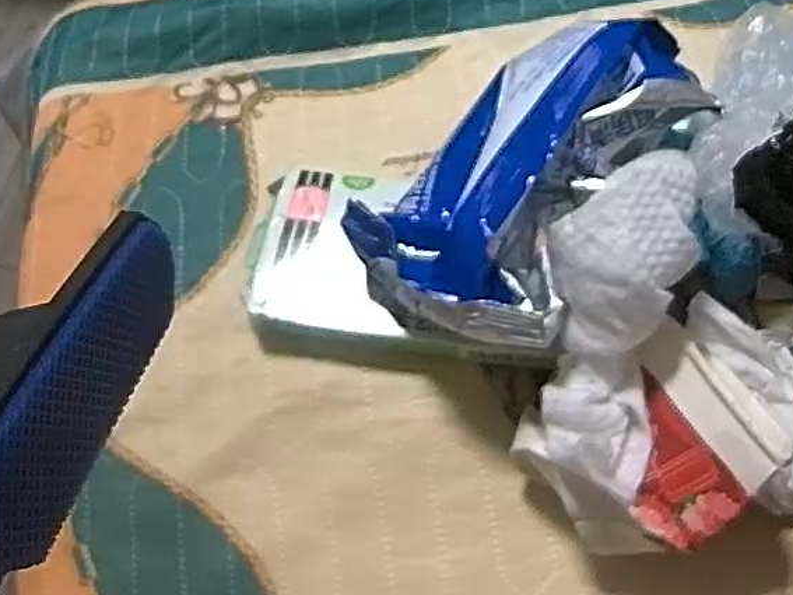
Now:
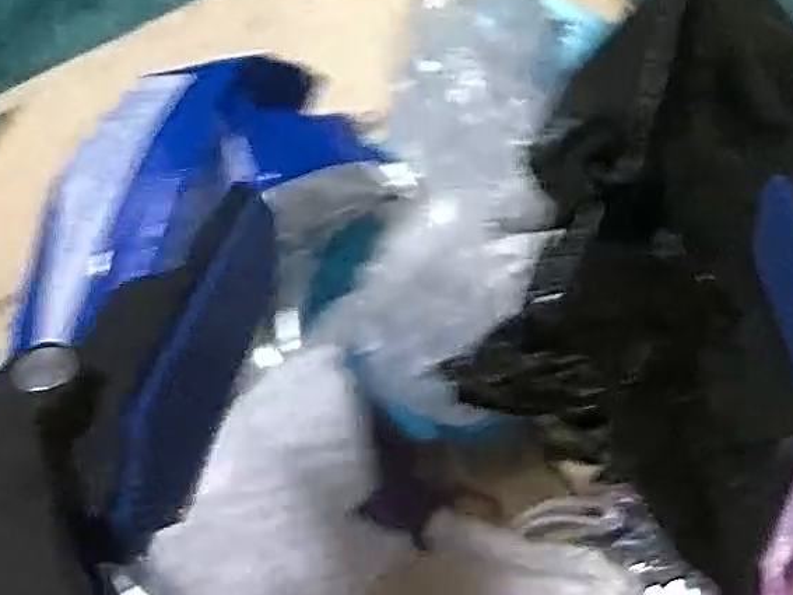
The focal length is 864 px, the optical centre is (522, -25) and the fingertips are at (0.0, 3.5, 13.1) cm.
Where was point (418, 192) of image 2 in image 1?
[732, 110]
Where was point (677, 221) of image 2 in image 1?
out of view
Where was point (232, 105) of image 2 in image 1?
[638, 40]
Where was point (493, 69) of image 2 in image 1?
[785, 61]
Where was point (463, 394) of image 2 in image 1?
[743, 202]
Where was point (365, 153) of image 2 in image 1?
[705, 87]
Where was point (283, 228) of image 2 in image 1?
[658, 104]
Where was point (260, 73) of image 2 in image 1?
[655, 30]
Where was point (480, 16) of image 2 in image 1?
[781, 39]
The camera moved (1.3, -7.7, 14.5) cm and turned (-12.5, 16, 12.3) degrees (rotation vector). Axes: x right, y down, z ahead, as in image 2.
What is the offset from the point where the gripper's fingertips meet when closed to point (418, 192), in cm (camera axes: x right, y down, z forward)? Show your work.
In image 1: (732, 110)
Lens distortion: small
Corrected for the turn = (732, 110) rotated by (12.5, -16, -12.3) degrees = (490, -101)
Parallax in y = -101 - 192 = -293 px
Pixels from centre = -101 - (-25) = -76 px
Depth = (focal length * move down - pixels from centre * move ahead) / parallax = (864 * (-7.7) - (-76) * 14.5) / (-293) = (-6652.8 - (-1102)) / (-293) = -5550.8 / (-293) = 18.9 cm
Right of the camera ≈ -2.3 cm
Down from the camera ≈ 4.9 cm
From the fingertips = (right, down, depth) - fingertips = (-2.3, 4.9, 18.9) - (0.0, 3.5, 13.1) = (-2.3, 1.4, 5.8) cm
Would closing now pinch that exact spot? no
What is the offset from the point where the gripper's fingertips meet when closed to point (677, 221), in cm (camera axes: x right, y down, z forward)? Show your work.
In image 1: out of view, so can't triangulate
Depth by eye ≈ 14.2 cm
Right of the camera ≈ 2.7 cm
Down from the camera ≈ 4.2 cm
From the fingertips = (right, down, depth) - fingertips = (2.7, 4.2, 14.2) - (0.0, 3.5, 13.1) = (2.7, 0.7, 1.1) cm
Would closing now pinch that exact spot? maybe
